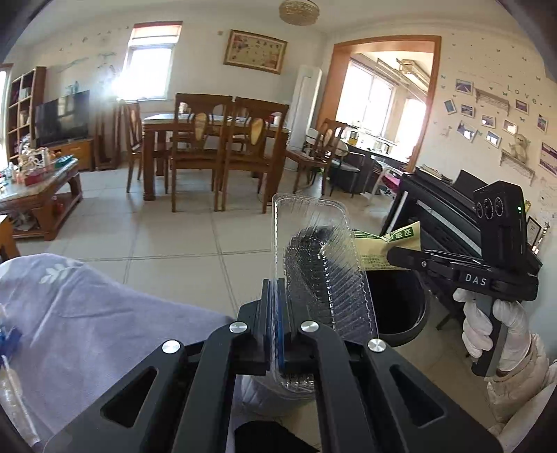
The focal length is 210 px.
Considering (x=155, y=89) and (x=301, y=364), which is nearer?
(x=301, y=364)

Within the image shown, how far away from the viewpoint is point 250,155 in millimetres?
1856

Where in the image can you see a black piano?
[442,216]

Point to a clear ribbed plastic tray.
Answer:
(320,258)

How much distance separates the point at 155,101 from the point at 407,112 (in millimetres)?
4862

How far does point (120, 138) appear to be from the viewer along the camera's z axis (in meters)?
2.475

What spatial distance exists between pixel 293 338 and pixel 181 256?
1.381 metres

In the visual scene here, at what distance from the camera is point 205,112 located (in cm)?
140.0

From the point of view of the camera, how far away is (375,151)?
311.7 cm

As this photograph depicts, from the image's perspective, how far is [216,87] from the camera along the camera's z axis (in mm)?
2789

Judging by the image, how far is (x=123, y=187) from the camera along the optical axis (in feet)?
6.398

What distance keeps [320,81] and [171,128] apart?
9.264 feet

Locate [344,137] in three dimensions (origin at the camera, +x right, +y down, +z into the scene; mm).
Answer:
(1110, -1505, 3002)

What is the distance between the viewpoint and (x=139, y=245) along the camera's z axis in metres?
1.292

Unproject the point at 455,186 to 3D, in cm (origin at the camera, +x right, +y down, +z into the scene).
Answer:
(137.6, -34.9, 115.6)

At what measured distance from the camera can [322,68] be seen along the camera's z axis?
2.940 meters

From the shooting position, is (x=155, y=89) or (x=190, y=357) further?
(x=155, y=89)

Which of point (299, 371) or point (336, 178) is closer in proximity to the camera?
point (299, 371)

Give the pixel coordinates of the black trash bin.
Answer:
(400,307)

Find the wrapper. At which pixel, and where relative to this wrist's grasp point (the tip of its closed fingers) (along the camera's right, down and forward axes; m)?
[383, 251], offset (0.115, -0.016, 0.073)

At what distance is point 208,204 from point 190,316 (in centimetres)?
187.9
